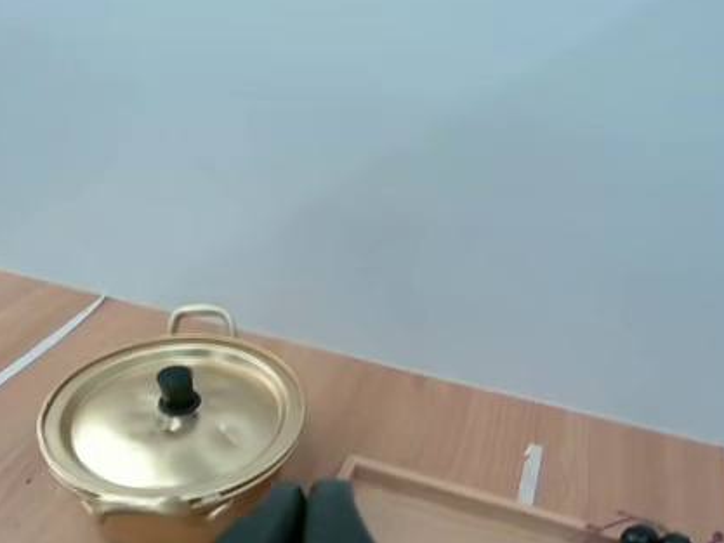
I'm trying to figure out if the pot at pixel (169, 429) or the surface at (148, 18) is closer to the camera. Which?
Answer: pot at pixel (169, 429)
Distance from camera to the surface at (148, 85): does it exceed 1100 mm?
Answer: No
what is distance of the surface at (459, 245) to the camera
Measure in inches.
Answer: 21.4
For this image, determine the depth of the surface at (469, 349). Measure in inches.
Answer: 23.1
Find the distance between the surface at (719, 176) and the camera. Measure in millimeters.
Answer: 454
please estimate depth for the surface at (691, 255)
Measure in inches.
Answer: 19.1
